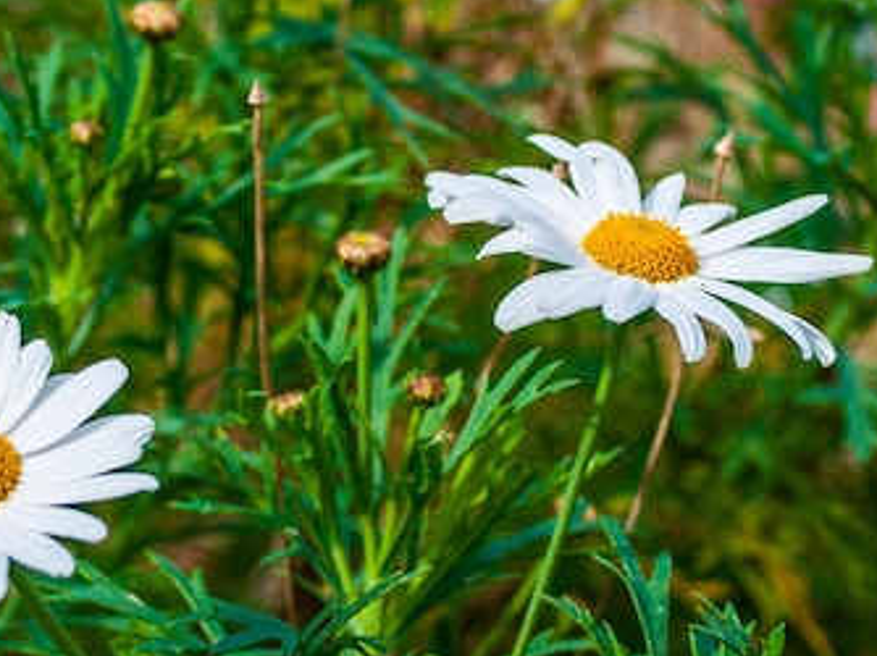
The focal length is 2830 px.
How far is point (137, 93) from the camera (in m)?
0.463
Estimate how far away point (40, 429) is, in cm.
35.0
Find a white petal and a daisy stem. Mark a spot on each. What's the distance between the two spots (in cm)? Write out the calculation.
White petal: pixel (781, 266), depth ≈ 37.1 cm
Daisy stem: pixel (565, 505), depth ≈ 35.7 cm
Offset in the image plane ≈ 4.4 cm
Depth offset = 37.1 − 35.7 = 1.4 cm
Straight-line distance = √(offset in the image plane² + depth offset²) = √(4.4² + 1.4²) = 4.6 cm
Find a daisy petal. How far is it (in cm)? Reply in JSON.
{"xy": [69, 405], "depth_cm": 35.1}
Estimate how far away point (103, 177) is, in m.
0.466
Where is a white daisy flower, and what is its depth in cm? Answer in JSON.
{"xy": [639, 247], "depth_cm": 36.5}
